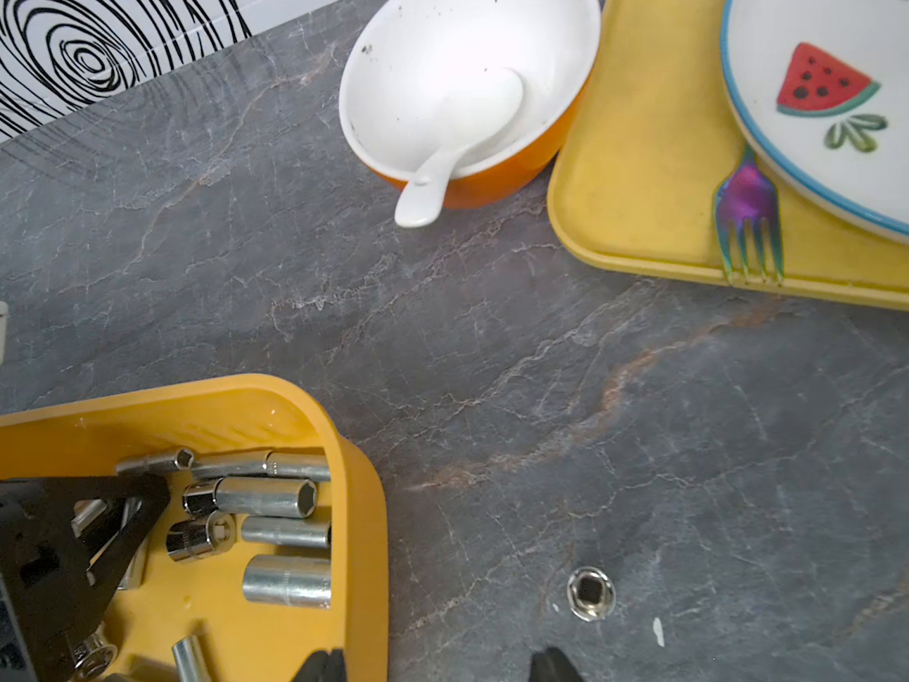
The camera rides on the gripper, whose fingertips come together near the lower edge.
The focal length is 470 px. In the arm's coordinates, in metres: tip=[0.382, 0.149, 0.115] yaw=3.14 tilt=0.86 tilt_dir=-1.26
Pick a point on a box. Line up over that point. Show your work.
Box: pixel (362, 566)
Spot straight below the gripper: (525, 628)
Gap right in the picture ≈ -0.048 m
Gap up in the picture ≈ 0.021 m
Picture right, in the arm's axes = (cos(yaw), sin(yaw)) = (cos(3.14), sin(3.14)) = (-1.000, 0.002)
Picture up, in the arm's axes = (-sin(yaw), cos(yaw)) = (-0.002, -1.000)
Move = gap right × picture right + gap up × picture up = -0.048 × (-1.000, 0.002) + 0.021 × (-0.002, -1.000) = (0.048, -0.021) m
Goal = tip + move = (0.382, 0.149) + (0.048, -0.021) = (0.430, 0.128) m
Distance to move = √(0.048² + (-0.021)²) = 0.052 m
Lined up to begin with (within 0.02 m)? 0.052 ≥ 0.02, so no
